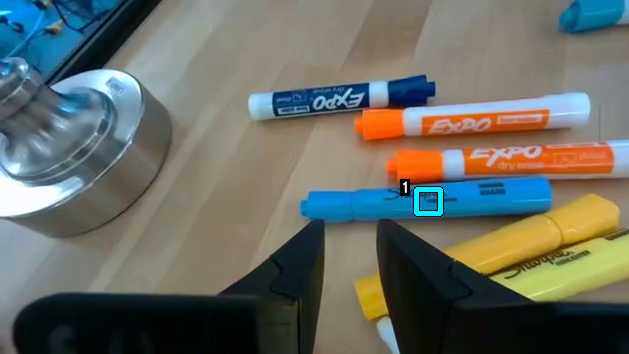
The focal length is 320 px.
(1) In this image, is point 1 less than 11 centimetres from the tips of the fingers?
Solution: yes
